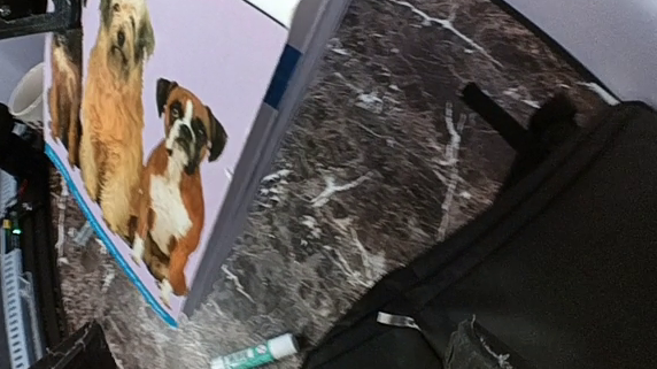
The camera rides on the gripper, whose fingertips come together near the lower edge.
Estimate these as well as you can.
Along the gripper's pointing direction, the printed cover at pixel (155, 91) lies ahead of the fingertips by 2.6in.
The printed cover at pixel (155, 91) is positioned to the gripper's left.
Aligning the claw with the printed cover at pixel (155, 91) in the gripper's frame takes 1.7in to the left and 2.0in up.
